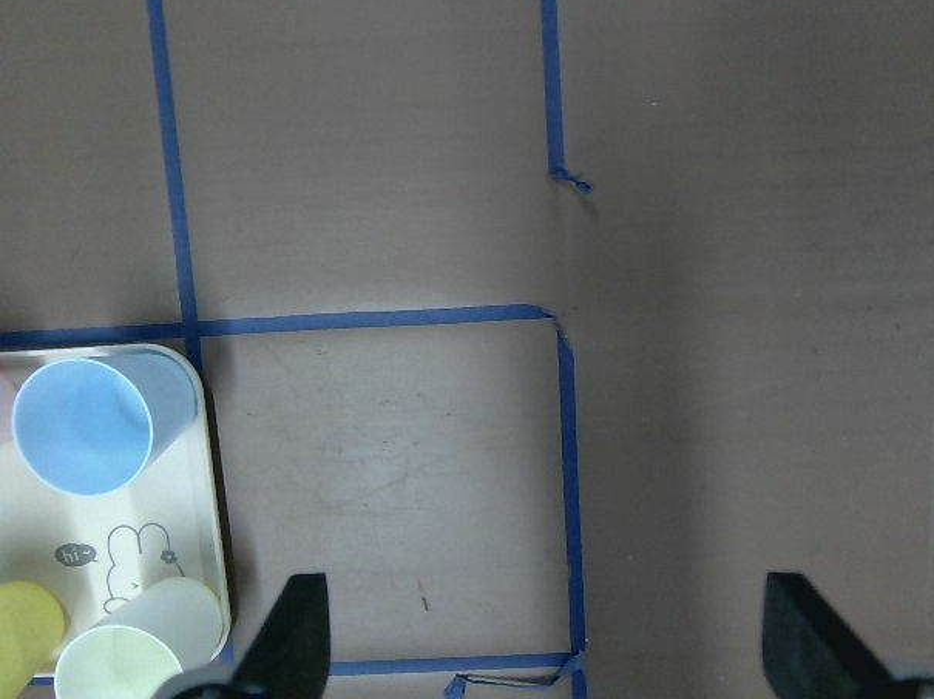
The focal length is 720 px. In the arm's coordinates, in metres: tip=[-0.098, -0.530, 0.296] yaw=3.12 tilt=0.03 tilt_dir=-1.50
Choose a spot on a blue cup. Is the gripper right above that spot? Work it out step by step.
Blue cup: pixel (94, 417)
Where the gripper would land: (522, 383)
Error right in the image ≈ -0.264 m
Error up in the image ≈ -0.011 m
Image right, in the arm's axes = (cos(yaw), sin(yaw)) = (cos(3.12), sin(3.12)) = (-1.000, 0.022)
Image up, in the arm's axes = (-sin(yaw), cos(yaw)) = (-0.022, -1.000)
Move = error right · image right + error up · image up = -0.264 · (-1.000, 0.022) + (-0.011) · (-0.022, -1.000) = (0.264, 0.005) m
Target = tip + move = (-0.098, -0.530) + (0.264, 0.005) = (0.166, -0.525) m
Distance to move = √(0.264² + 0.005²) = 0.264 m
Lined up (within 0.02 m)? 0.264 ≥ 0.02, so no
